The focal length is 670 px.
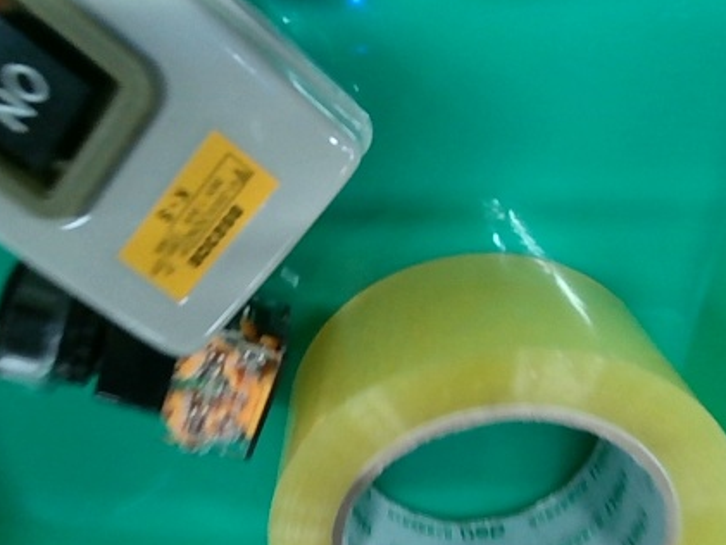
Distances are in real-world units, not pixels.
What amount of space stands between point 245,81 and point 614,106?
9.2cm

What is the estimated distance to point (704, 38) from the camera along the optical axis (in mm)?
153

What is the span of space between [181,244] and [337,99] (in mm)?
38

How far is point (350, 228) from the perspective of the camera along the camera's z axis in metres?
0.169

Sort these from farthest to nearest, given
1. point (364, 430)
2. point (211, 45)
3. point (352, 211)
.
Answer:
point (352, 211), point (364, 430), point (211, 45)

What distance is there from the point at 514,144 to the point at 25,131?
0.105 m

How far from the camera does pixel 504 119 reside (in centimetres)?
15.9

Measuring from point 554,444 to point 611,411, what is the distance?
0.065m

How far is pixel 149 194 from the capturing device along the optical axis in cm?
11.2

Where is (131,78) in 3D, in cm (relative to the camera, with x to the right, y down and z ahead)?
(-3.6, -3.0, 10.5)

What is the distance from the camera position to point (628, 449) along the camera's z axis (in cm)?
14.5

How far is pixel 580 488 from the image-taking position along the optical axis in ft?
0.659

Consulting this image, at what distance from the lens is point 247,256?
0.117 metres

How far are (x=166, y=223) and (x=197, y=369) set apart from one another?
48 millimetres

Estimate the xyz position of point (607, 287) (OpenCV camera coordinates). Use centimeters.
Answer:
(6.4, 0.4, 17.7)

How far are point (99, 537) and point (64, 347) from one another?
0.327ft

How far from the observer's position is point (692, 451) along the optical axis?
145mm

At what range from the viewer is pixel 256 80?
0.352 feet

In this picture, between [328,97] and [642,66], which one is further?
[642,66]

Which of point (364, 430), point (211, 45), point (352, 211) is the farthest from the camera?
point (352, 211)

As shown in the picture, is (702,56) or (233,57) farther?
(702,56)

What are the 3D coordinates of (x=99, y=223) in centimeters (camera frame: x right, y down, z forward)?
(-4.5, -0.8, 11.3)
